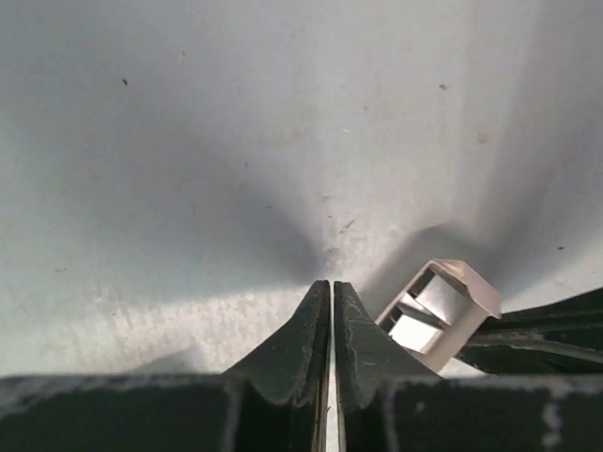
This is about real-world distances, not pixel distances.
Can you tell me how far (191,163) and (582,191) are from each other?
157 millimetres

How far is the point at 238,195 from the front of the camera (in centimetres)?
13.1

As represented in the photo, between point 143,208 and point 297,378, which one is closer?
point 297,378

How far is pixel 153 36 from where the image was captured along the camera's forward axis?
10.7cm

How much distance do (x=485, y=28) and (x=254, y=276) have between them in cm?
10.1

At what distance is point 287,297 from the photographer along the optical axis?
15.3 centimetres

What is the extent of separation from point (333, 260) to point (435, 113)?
57 millimetres

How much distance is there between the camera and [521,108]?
0.154 metres

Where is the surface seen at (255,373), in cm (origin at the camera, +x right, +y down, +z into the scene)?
(-0.7, 2.4, 7.7)

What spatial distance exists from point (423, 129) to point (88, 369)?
12.2cm

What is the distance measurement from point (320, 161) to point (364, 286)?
52 mm

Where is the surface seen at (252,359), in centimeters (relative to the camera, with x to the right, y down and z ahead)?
(-0.9, 2.4, 8.6)

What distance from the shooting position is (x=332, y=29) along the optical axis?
0.394 feet

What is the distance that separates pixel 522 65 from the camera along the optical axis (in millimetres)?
147

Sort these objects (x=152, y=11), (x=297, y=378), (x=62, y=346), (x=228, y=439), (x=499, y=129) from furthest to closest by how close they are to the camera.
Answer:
1. (x=499, y=129)
2. (x=62, y=346)
3. (x=152, y=11)
4. (x=297, y=378)
5. (x=228, y=439)

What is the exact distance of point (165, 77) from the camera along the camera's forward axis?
11.1cm

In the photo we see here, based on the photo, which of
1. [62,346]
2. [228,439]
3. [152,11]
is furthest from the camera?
[62,346]

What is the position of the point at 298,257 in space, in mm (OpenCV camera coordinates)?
(-1, 10, 147)

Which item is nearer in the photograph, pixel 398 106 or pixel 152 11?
pixel 152 11

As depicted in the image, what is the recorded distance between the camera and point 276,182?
13.3 centimetres

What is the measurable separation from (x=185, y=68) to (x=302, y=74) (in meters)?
0.029

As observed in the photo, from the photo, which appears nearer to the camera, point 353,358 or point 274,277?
point 353,358

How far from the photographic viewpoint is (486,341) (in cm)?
17.0
